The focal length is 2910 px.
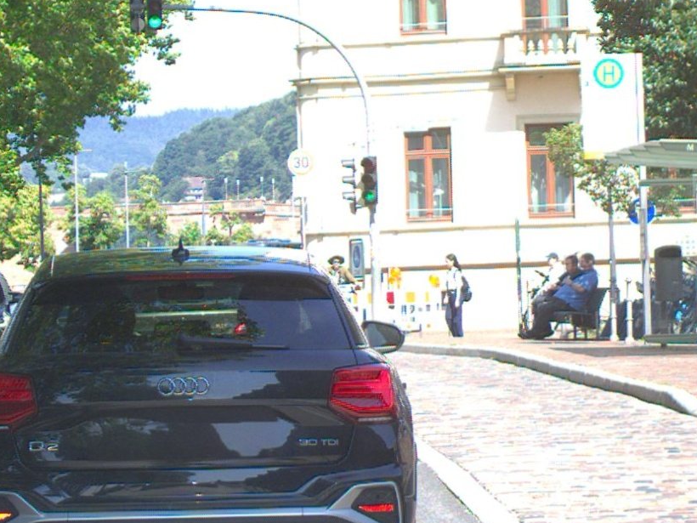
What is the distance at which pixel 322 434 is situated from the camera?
1037cm

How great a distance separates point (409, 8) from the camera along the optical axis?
65043 mm

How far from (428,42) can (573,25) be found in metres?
3.38

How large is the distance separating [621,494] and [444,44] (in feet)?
159

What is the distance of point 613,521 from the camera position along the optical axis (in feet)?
49.5

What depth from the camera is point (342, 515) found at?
10.3 metres

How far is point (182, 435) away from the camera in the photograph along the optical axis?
10.4m

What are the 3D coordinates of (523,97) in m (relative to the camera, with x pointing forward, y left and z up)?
(64.75, -3.86, 3.61)

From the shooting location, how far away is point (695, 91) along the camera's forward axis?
3937 cm

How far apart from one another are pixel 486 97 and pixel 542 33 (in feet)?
6.19

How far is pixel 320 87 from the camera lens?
65.4 meters

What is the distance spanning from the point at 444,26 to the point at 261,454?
55109 mm

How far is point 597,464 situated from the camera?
18660 millimetres

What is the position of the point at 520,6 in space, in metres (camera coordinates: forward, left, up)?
(64.79, -3.81, 5.61)

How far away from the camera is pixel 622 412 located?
24.2 metres

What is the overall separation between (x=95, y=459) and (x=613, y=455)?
9.32 meters

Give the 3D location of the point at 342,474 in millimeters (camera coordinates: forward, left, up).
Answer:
(10373, 22, -755)
